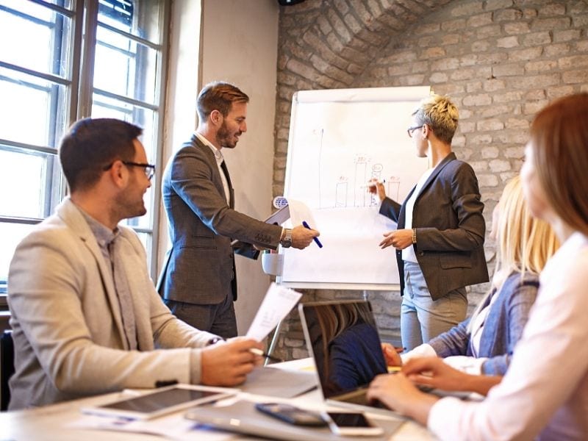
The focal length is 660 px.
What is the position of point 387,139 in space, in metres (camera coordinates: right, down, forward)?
(0.54, -0.47, 3.84)

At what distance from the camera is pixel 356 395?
4.62 feet

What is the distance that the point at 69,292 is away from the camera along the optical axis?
152 cm

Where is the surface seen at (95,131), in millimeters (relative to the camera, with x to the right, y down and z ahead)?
(-530, -237, 1776)

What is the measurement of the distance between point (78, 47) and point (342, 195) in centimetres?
172

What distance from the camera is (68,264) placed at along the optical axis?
155cm

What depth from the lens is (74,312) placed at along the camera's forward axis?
149 cm

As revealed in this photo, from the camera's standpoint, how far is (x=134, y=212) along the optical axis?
6.10ft

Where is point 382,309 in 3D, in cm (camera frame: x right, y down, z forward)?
(62, 63, 466)

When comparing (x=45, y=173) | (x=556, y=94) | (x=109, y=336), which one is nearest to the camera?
(x=109, y=336)

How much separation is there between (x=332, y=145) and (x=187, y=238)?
1335 millimetres

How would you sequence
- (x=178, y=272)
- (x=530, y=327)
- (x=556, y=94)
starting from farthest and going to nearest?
1. (x=556, y=94)
2. (x=178, y=272)
3. (x=530, y=327)

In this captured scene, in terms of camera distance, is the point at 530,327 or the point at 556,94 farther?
the point at 556,94

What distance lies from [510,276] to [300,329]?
10.7 feet

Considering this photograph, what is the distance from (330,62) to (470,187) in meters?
2.01

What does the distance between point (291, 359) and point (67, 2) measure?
2.77 meters

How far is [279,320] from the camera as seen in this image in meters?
1.53

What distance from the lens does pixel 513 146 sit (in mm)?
4340

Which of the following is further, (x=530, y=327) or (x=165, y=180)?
(x=165, y=180)

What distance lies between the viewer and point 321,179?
3.94 meters

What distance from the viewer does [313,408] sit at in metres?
1.33

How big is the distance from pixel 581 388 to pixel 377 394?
1.21 feet

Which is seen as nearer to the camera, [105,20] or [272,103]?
[105,20]
